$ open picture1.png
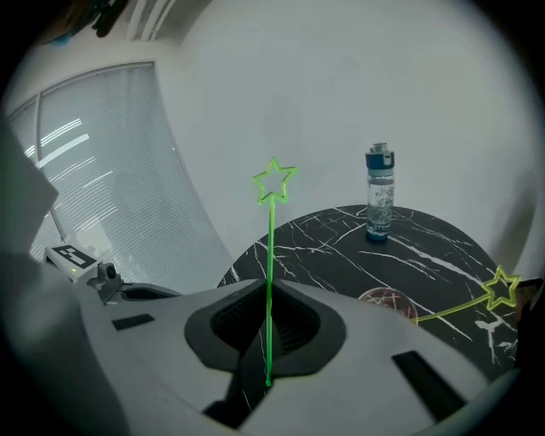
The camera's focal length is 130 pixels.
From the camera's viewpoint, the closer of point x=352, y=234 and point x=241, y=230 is point x=352, y=234.
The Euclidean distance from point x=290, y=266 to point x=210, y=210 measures 96.7 centimeters.
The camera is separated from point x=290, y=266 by 34.1 centimeters.
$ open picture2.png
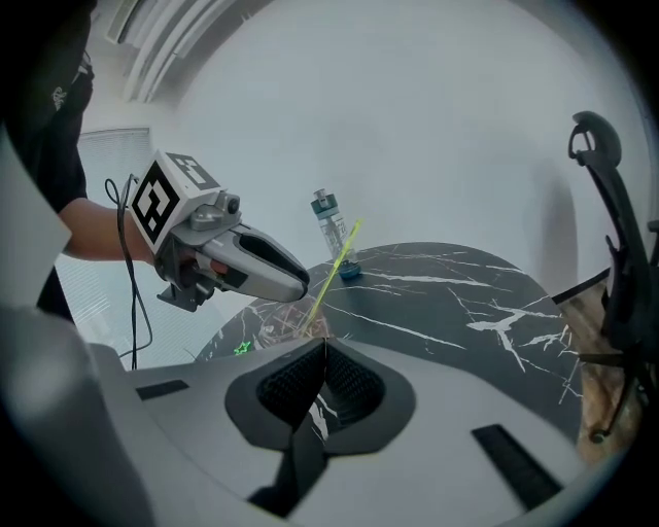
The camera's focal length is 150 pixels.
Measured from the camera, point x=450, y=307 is 20.2 centimeters away.
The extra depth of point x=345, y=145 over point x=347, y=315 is 29.8 centimeters.
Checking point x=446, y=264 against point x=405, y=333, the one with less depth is point x=405, y=333.
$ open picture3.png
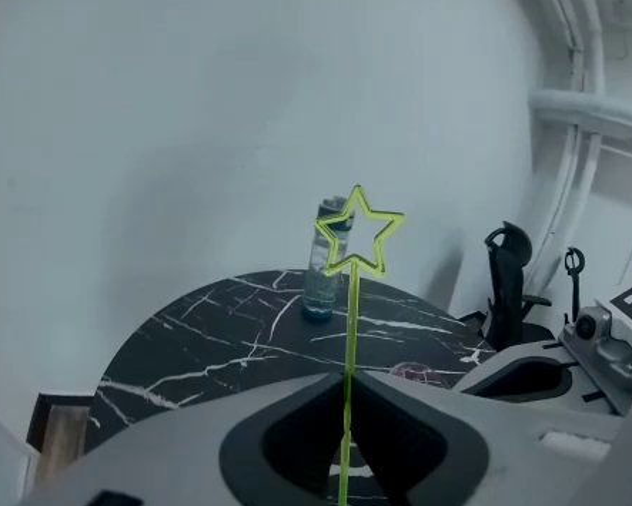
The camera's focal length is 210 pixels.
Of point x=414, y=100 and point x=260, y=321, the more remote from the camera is point x=414, y=100.
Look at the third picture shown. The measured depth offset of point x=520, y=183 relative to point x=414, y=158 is 40.8 centimeters.
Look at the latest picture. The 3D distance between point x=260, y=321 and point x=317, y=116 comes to 59.4 centimeters.
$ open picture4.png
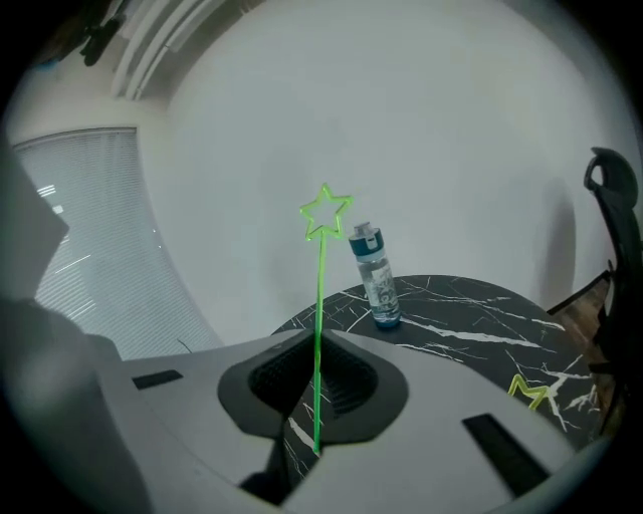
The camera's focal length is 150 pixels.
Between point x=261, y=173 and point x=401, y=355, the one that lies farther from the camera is point x=261, y=173.
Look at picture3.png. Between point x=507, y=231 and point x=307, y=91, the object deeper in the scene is point x=507, y=231.
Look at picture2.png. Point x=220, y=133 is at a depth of 67.1 centimeters.
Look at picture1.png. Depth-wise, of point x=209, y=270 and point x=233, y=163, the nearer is point x=233, y=163.
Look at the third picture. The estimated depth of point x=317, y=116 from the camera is 60.2 centimeters.
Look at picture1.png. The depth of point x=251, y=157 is 70.6 centimeters.
